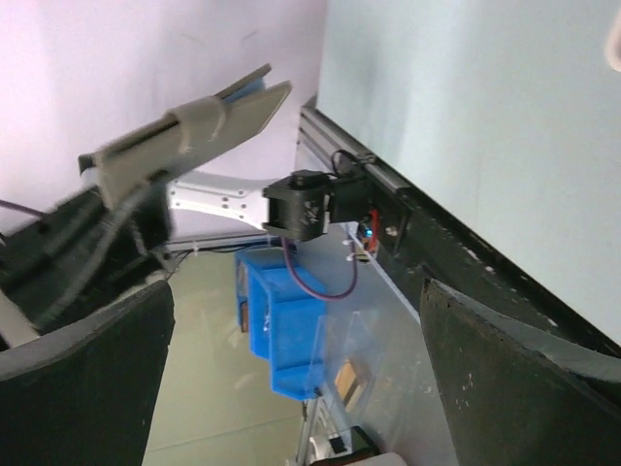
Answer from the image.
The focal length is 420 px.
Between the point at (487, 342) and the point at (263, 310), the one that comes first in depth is the point at (487, 342).
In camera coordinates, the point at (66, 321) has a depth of twenty-four centimetres.
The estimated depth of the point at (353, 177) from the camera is sixty-one centimetres.
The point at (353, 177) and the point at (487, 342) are fifty-two centimetres apart.
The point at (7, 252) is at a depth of twenty-three centimetres.
